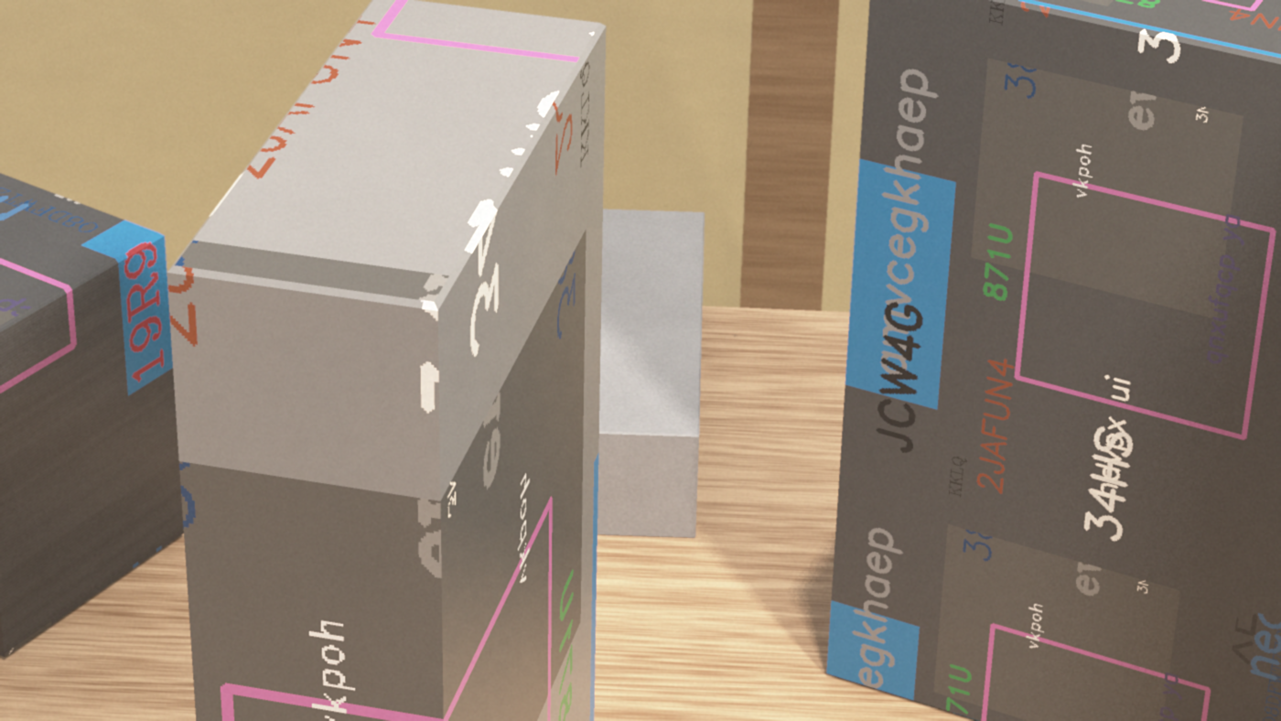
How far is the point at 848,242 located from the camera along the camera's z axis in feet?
8.357

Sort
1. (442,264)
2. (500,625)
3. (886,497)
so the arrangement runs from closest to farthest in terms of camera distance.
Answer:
(442,264)
(500,625)
(886,497)

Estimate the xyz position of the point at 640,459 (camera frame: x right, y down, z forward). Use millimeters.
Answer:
(0, 22, 703)

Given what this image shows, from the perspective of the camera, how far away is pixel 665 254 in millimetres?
769

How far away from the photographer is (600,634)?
0.682m

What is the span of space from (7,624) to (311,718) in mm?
211

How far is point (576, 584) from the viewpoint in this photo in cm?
54.9

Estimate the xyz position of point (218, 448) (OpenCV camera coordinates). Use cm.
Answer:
(-6.0, 1.3, 45.1)

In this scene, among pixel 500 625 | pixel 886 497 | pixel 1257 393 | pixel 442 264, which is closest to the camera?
pixel 442 264

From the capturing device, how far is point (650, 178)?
263.3 cm

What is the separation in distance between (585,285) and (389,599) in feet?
0.273

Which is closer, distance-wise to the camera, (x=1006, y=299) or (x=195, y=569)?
(x=195, y=569)

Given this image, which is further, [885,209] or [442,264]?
[885,209]

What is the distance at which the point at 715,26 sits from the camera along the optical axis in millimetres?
2889

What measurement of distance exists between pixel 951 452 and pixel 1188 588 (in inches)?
2.10

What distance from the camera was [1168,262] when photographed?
58.7 centimetres

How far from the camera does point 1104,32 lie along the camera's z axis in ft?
1.873

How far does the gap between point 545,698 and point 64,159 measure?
2165 mm

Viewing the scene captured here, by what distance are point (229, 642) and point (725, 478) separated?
27.9cm

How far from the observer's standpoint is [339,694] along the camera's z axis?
0.469m

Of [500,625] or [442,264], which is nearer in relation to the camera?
[442,264]

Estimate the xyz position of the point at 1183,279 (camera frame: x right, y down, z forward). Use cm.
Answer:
(10.0, -1.5, 58.7)

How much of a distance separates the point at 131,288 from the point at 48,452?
0.126 ft
